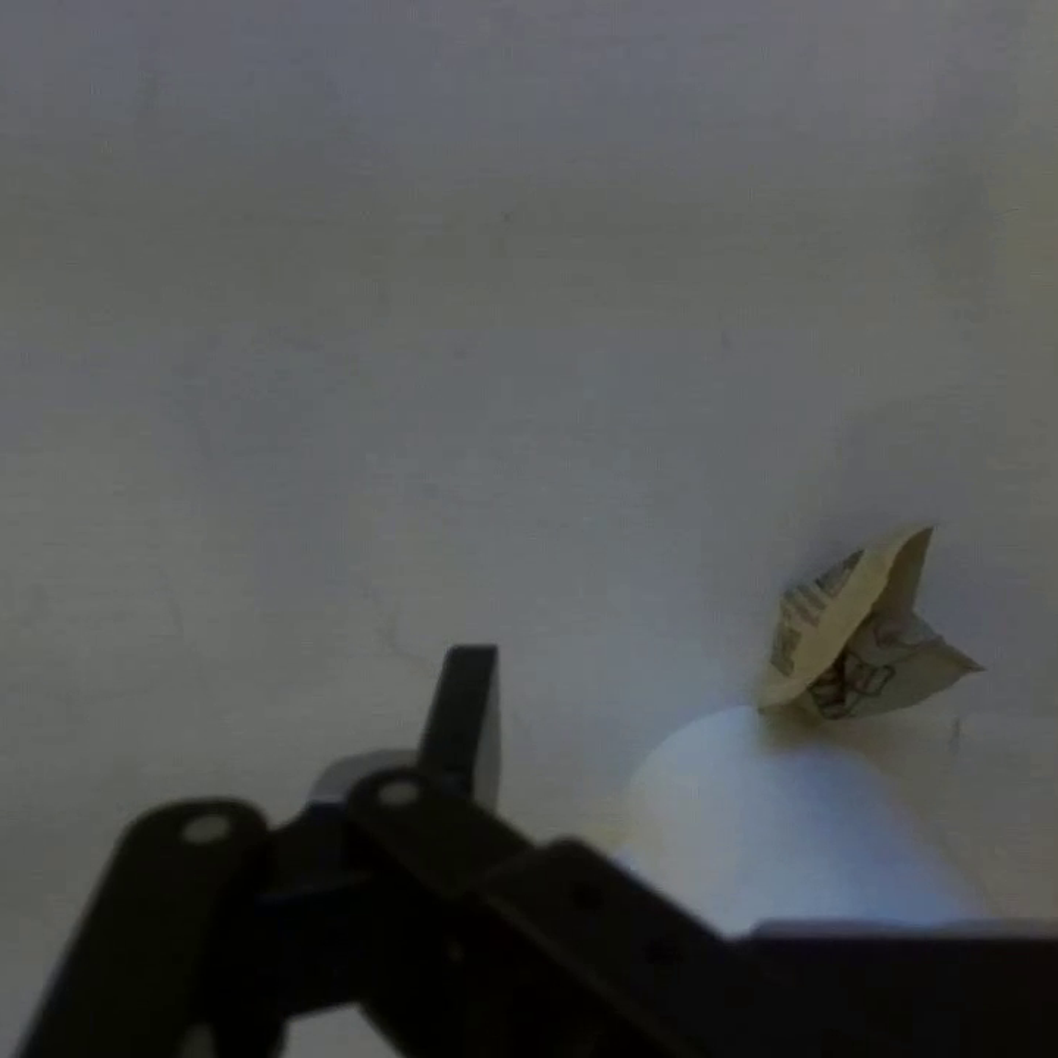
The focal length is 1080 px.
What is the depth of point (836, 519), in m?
0.214
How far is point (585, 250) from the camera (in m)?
0.175
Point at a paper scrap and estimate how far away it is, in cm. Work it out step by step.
Pixel: (860, 659)
Endpoints: (828, 569), (878, 712)
Size in the image = √((878 − 828)² + (712 − 569)²) = 151 px
Real size ≈ 3.0 cm
Depth = focal length × real size / size in the image = 1080 × 3.0 / 151 = 21.5 cm
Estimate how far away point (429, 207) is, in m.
0.167
